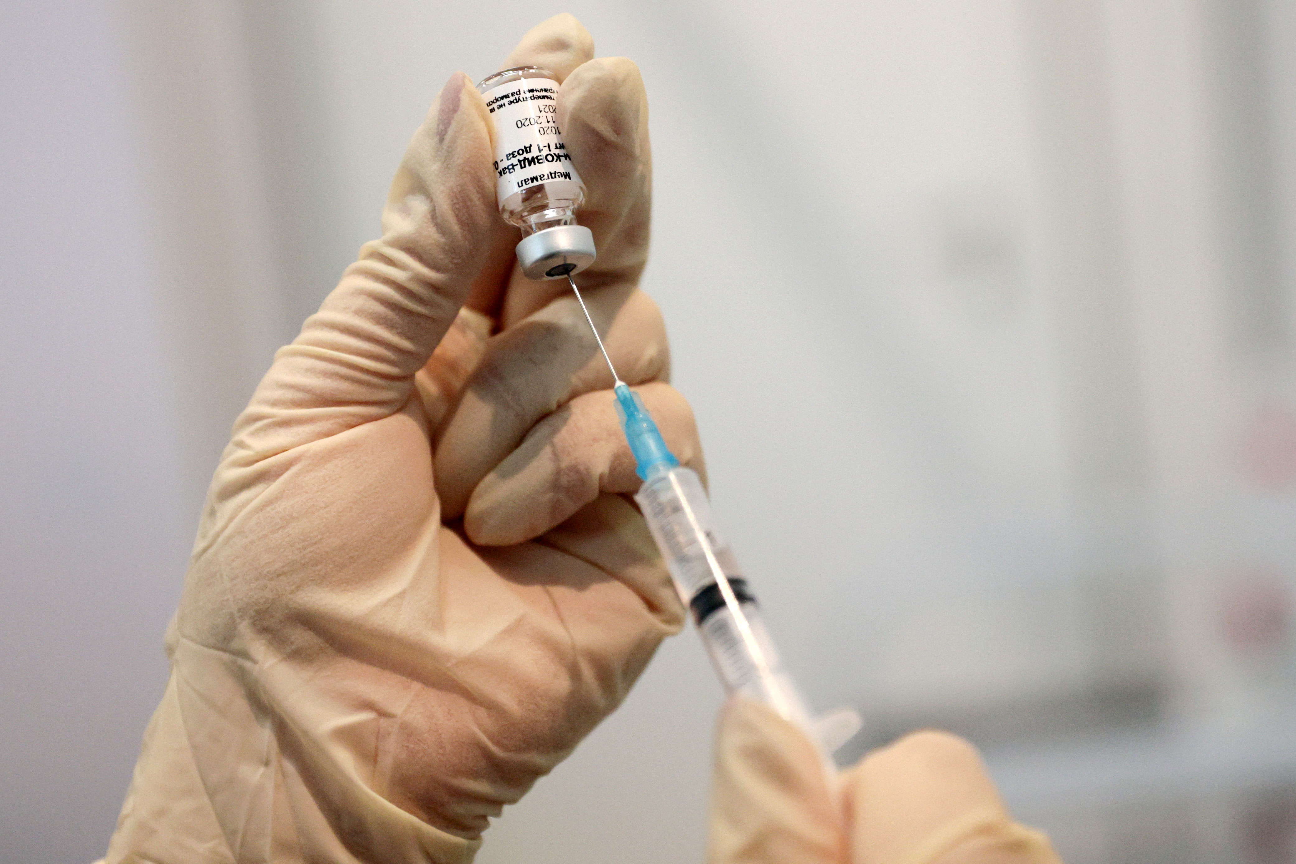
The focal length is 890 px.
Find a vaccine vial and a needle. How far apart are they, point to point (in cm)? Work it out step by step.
Vaccine vial: pixel (537, 172), depth ~ 14.7 cm
Needle: pixel (594, 328), depth ~ 16.8 cm
Gap across the image ~ 2.5 cm
Depth gap = 16.8 - 14.7 = 2.1 cm
Total distance = sqrt(gap across the image**2 + depth gap**2) = sqrt(2.5**2 + 2.1**2) = 3.3 cm
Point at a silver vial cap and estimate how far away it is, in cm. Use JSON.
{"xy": [556, 251], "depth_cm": 14.6}
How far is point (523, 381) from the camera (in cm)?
17.0
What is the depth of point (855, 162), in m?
0.235
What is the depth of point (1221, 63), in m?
0.236
